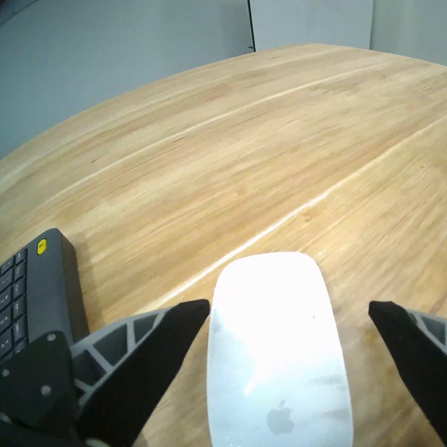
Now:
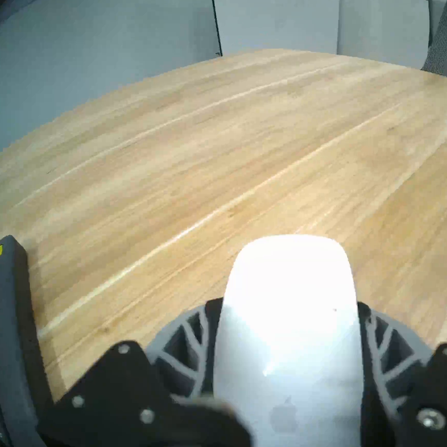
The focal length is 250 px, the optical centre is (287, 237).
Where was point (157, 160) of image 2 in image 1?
[214, 156]
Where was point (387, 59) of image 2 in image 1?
[419, 59]
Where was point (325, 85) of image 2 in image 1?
[379, 84]
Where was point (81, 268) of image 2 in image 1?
[141, 271]
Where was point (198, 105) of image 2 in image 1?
[248, 99]
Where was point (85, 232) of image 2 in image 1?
[142, 230]
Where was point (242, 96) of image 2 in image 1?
[294, 92]
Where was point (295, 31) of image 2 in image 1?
[327, 28]
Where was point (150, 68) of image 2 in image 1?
[181, 62]
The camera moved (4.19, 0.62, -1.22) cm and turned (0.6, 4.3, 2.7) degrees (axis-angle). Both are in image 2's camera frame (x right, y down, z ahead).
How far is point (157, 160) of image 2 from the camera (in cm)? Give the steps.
In image 1: (214, 156)
Lens distortion: too large to triangulate
Depth by eye: about 25.1 cm
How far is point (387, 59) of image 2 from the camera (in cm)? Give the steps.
In image 1: (419, 59)
Lens distortion: too large to triangulate
Depth by eye: about 205.5 cm
